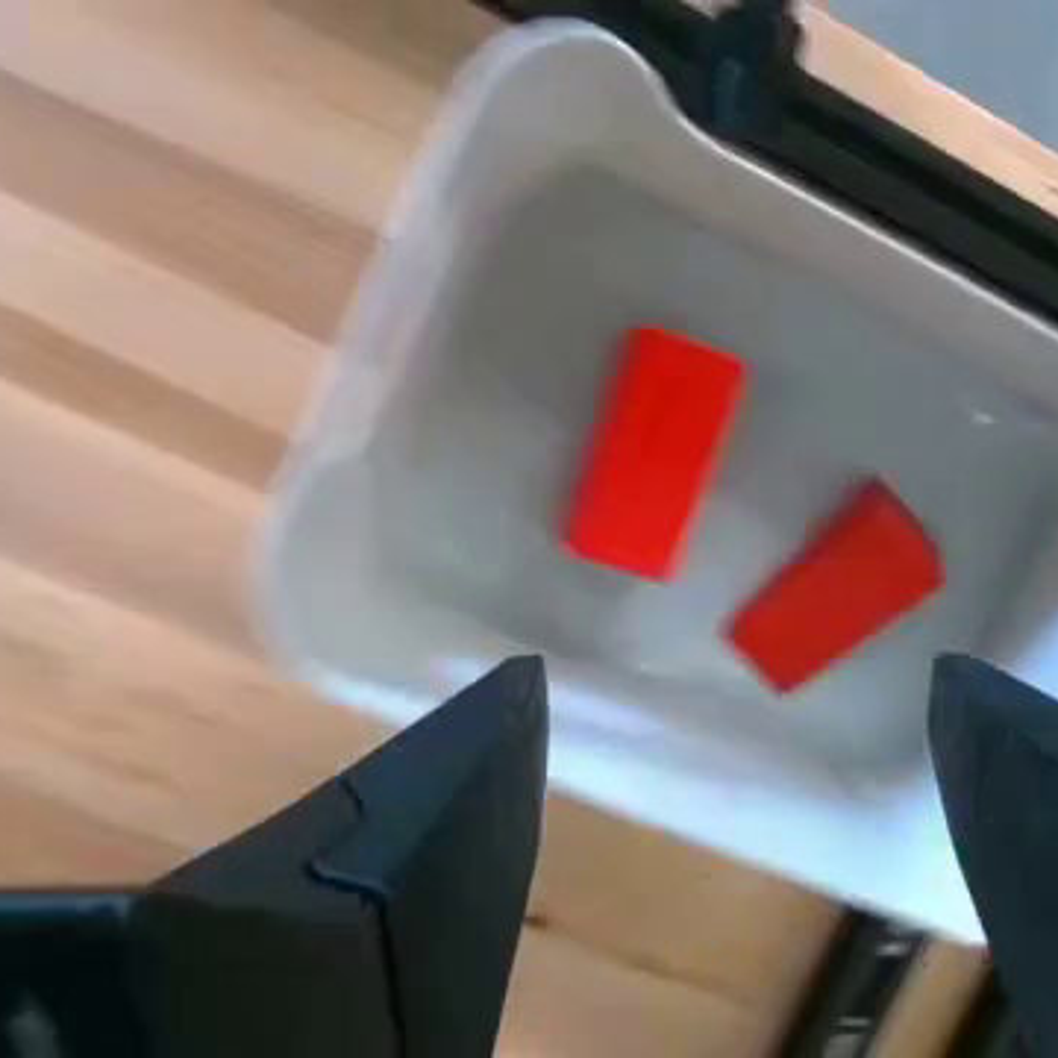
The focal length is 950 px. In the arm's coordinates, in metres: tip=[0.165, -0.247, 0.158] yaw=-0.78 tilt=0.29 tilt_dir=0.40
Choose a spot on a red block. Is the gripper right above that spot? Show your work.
Red block: pixel (859, 574)
Spot straight below the gripper: (639, 550)
Gap right in the image ~ 0.069 m
Gap up in the image ~ -0.011 m
Image right, in the arm's axes = (cos(yaw), sin(yaw)) = (cos(-0.78), sin(-0.78)) = (0.711, -0.703)
Image up, in the arm's axes = (-sin(yaw), cos(yaw)) = (0.703, 0.711)
Move = gap right * image right + gap up * image up = 0.069 * (0.711, -0.703) + (-0.011) * (0.703, 0.711) = (0.041, -0.056) m
Target = tip + move = (0.165, -0.247) + (0.041, -0.056) = (0.206, -0.303) m
Length of the move = sqrt(0.041**2 + (-0.056)**2) = 0.069 m
Lined up (within 0.02 m)? 0.069 >= 0.02, so no
